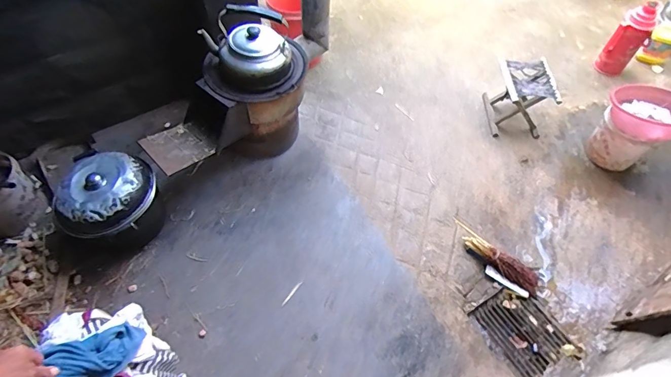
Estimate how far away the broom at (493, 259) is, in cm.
162.9
